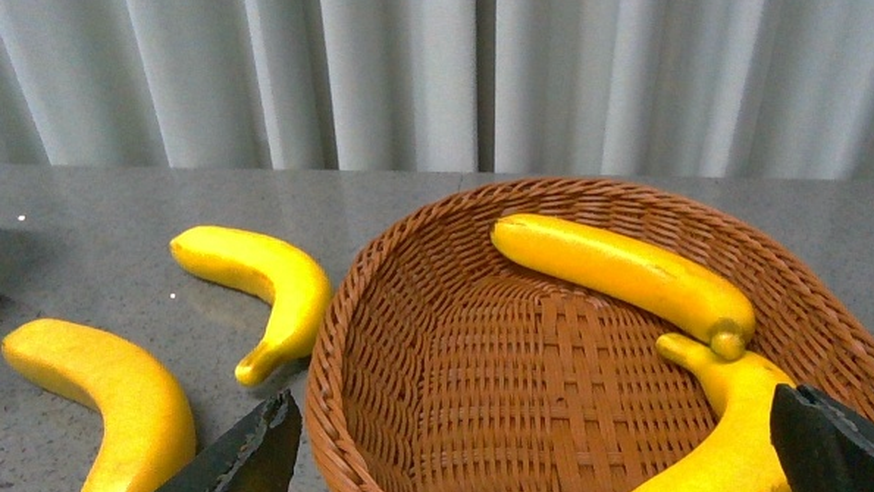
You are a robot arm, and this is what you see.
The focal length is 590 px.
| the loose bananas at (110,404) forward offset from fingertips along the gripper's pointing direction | 0.138 m |
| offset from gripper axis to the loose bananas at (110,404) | 0.185 m to the left, 0.130 m down |
